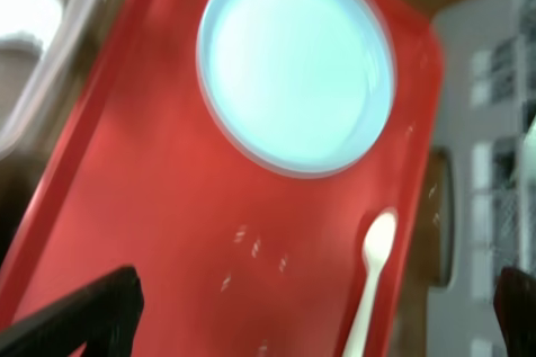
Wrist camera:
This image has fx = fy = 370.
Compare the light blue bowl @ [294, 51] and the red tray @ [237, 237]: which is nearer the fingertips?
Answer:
the red tray
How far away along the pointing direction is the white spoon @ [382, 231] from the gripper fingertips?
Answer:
about 8 inches
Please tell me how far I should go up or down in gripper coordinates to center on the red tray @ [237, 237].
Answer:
4 inches down
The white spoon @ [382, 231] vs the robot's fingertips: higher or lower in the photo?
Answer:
higher
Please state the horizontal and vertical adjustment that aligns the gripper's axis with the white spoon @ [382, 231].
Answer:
2 inches to the right / 6 inches down
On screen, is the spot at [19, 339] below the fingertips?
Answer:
yes
